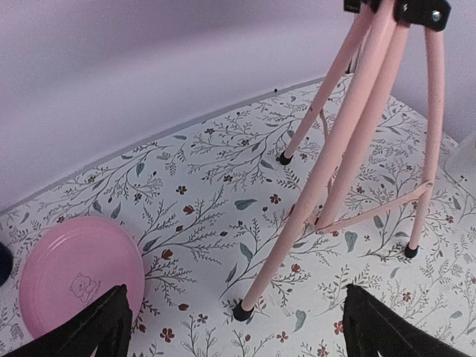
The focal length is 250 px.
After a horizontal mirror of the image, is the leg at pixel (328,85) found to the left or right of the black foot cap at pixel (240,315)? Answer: Left
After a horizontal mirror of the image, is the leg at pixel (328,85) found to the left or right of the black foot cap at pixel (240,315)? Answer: Left
